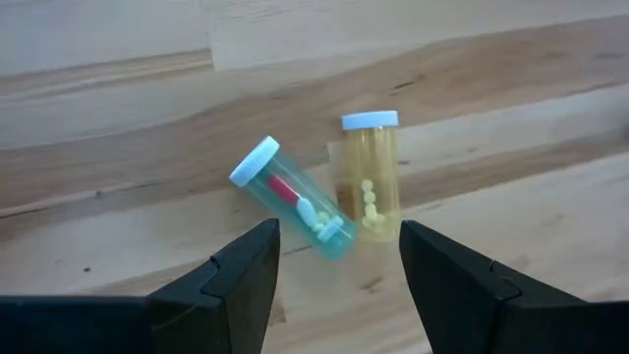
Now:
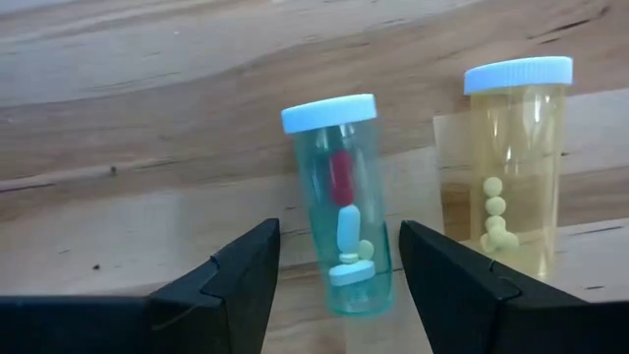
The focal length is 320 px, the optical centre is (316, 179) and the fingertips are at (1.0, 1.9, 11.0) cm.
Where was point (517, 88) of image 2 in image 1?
[371, 127]
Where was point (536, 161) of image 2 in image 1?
[386, 170]
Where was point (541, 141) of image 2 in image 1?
[385, 159]
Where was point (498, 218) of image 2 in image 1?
[372, 205]
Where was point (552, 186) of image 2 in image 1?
[394, 185]
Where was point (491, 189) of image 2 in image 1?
[366, 187]
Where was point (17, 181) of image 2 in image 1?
[15, 208]
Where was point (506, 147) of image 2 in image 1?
[370, 162]
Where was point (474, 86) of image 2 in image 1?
[347, 126]
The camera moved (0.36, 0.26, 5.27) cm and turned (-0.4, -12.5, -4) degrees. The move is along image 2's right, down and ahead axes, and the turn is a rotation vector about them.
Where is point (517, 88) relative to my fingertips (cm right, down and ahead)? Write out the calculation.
Match in image 1: (371, 127)
Lens distortion: small
Without the rotation = (371, 127) rotated by (0.4, 12.5, 4) degrees = (451, 128)
Parallax in x = 451 - 517 = -66 px
Pixels from centre = 451 - 316 = 135 px
Depth = (focal length * move right - pixels from centre * move ahead) / parallax = (320 * 0.36 - 135 * 5.27) / (-66) = (115.2 - 711.45) / (-66) = -596.25 / (-66) = 9.0 cm
Right of the camera = (x - centre x) * depth / focal length = (517 - 316) * 9.0 / 320 = 5.7 cm
Down from the camera = (y - centre y) * depth / focal length = (88 - 179) * 9.0 / 320 = -2.6 cm
From the fingertips = (right, down, depth) - fingertips = (5.7, -2.6, 9.0) - (1.0, 1.9, 11.0) = (4.7, -4.5, -2.0) cm
Between the fingers? no
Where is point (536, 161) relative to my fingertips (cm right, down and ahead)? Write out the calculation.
Match in image 1: (386, 170)
Lens distortion: small
Without the rotation = (386, 170) rotated by (0.4, 12.5, 4) degrees = (465, 175)
Parallax in x = 465 - 536 = -71 px
Pixels from centre = 465 - 316 = 149 px
Depth = (focal length * move right - pixels from centre * move ahead) / parallax = (320 * 0.36 - 149 * 5.27) / (-71) = (115.2 - 785.23) / (-71) = -670.03 / (-71) = 9.4 cm
Right of the camera = (x - centre x) * depth / focal length = (536 - 316) * 9.4 / 320 = 6.5 cm
Down from the camera = (y - centre y) * depth / focal length = (161 - 179) * 9.4 / 320 = -0.5 cm
From the fingertips = (right, down, depth) - fingertips = (6.5, -0.5, 9.4) - (1.0, 1.9, 11.0) = (5.5, -2.4, -1.6) cm
Between the fingers? no
